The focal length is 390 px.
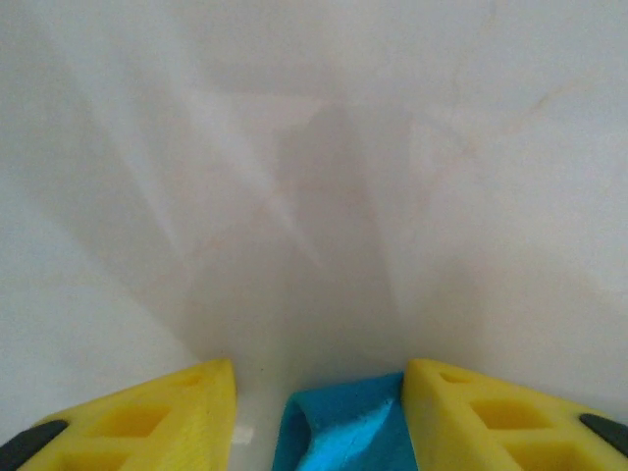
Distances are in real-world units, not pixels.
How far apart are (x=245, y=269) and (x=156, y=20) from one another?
5.6cm

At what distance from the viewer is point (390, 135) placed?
0.268ft

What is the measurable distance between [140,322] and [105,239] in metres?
0.02

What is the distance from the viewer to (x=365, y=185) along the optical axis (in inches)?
3.31

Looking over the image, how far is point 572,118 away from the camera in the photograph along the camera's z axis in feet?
0.26

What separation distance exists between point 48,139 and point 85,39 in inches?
0.92

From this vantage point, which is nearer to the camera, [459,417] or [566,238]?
[459,417]

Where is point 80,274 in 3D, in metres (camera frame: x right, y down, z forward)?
(-0.056, 0.009, 0.092)

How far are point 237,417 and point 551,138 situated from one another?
98mm

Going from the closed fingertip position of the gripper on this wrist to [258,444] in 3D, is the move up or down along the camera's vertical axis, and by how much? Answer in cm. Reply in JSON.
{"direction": "down", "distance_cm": 1.9}

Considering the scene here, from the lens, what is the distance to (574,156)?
3.17 inches

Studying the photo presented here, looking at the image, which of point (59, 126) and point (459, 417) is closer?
point (459, 417)

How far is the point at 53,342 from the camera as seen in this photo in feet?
0.32

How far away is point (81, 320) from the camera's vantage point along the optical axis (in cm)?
9.4

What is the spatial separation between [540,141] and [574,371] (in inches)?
2.15

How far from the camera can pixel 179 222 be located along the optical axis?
0.09 m

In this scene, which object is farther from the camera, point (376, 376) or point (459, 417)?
point (376, 376)

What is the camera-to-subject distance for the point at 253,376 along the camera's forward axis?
95mm

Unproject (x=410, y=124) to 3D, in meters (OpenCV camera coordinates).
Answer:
(0.020, -0.023, 0.081)

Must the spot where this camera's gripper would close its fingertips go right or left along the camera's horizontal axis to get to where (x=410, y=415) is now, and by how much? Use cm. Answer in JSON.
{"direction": "right", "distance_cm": 2.1}

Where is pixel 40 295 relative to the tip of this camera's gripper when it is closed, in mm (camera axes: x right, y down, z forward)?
(-69, -20, 0)

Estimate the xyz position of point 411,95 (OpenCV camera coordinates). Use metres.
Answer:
(0.020, -0.029, 0.080)

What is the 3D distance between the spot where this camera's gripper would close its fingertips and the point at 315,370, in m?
0.002

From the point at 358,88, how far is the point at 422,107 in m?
0.01

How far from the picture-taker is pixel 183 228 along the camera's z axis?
88mm
